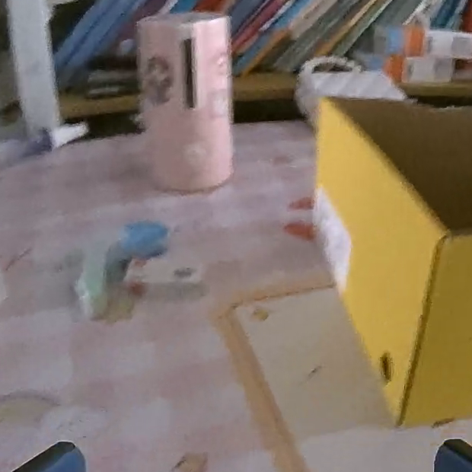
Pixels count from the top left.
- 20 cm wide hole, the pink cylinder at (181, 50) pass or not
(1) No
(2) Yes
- (2)
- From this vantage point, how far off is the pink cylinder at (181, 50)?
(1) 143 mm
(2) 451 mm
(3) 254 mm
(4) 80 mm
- (2)
